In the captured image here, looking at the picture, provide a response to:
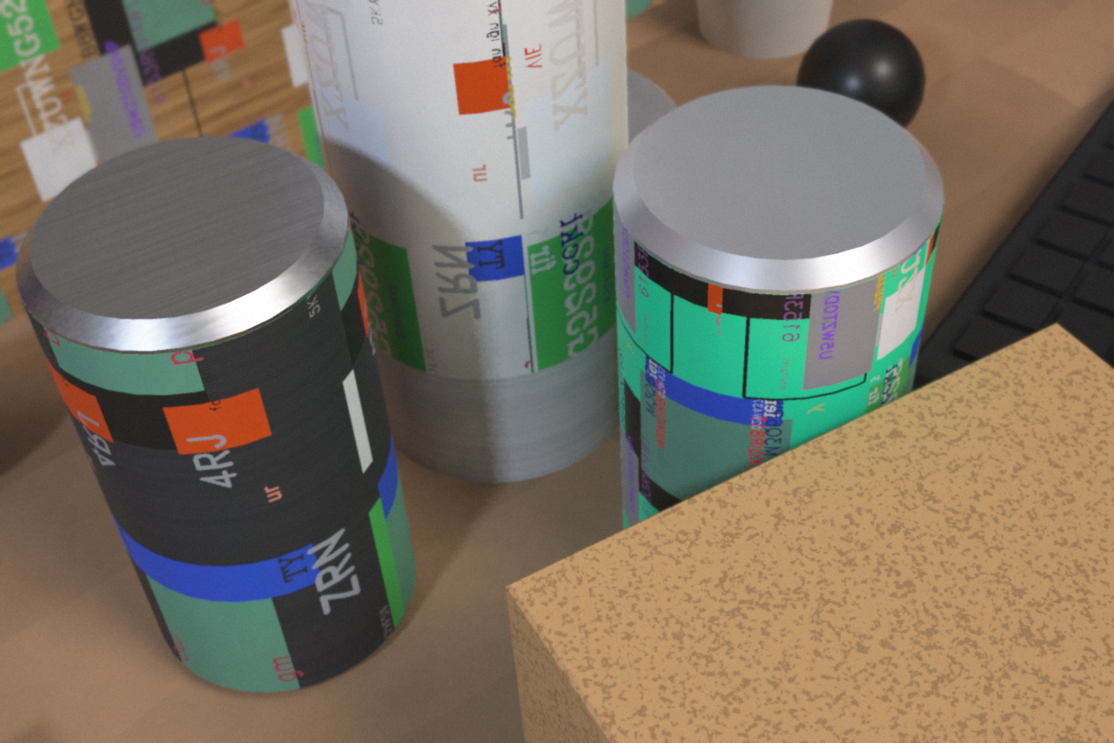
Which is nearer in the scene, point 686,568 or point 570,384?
point 686,568

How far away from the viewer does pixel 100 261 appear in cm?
27.5

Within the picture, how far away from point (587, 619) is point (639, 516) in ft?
0.29

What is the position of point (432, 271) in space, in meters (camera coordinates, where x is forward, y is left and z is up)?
(0.340, 0.030, 0.024)

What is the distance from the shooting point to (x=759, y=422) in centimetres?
29.0

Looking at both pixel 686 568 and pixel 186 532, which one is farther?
pixel 186 532

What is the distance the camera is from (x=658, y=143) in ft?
0.96

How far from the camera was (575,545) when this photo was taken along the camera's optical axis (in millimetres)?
374

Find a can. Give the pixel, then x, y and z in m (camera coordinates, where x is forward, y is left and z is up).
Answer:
[229,403], at (0.274, 0.063, -0.006)

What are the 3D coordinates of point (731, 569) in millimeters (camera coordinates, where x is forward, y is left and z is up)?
(257, -31, -36)

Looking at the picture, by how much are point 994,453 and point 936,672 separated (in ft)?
0.17

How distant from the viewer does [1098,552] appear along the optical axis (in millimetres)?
256

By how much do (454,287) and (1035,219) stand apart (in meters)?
0.20

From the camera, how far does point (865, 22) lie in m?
0.47

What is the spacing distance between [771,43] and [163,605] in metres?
0.32

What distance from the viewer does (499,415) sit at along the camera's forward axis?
37.3 cm

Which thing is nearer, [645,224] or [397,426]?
[645,224]

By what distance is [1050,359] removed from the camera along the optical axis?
11.46 inches
